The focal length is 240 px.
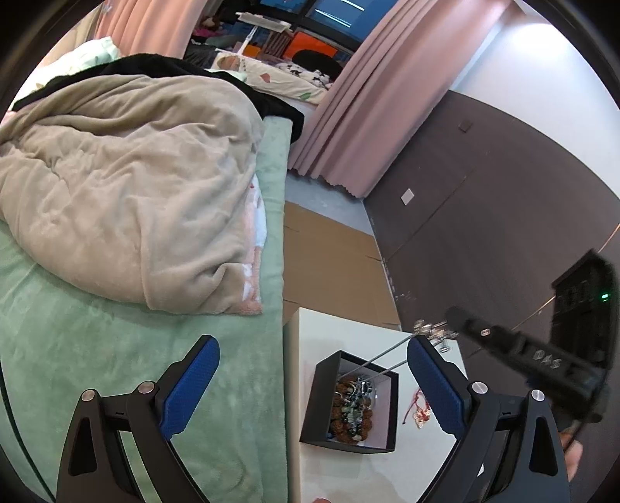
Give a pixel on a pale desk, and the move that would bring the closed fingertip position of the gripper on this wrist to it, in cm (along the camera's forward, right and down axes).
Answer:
(349, 472), offset (9.6, 5.0, 23.4)

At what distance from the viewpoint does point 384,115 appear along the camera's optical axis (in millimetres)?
1285

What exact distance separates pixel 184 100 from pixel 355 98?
48.52 inches

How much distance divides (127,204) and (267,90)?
1.45 m

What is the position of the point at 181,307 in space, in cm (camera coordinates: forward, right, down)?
(24.5, -15.1, 4.4)

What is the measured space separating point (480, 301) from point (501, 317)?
0.403ft

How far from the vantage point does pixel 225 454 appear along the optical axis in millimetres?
186

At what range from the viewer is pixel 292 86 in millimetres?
1211

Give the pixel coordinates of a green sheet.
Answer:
[97,329]

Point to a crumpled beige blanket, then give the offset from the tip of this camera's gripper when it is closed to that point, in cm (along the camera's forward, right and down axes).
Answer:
[136,194], offset (12.3, -24.4, -13.9)

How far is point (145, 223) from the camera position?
228 mm

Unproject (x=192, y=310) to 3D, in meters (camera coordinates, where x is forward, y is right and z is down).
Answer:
(0.263, -0.146, 0.050)

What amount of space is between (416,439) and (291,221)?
1157 millimetres

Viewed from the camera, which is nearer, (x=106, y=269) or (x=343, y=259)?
(x=106, y=269)

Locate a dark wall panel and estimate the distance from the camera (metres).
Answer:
(484, 194), 0.860 metres

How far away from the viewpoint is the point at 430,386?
8.2 cm

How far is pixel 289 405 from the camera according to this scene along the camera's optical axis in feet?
0.92

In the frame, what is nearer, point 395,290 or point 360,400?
point 360,400

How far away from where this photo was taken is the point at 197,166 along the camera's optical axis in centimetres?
34.4

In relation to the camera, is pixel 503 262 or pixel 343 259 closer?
pixel 503 262

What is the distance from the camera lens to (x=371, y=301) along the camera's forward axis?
46.18 inches

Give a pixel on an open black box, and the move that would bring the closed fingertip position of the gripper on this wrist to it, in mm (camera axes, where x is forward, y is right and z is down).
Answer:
(316, 402), offset (124, 6, 126)
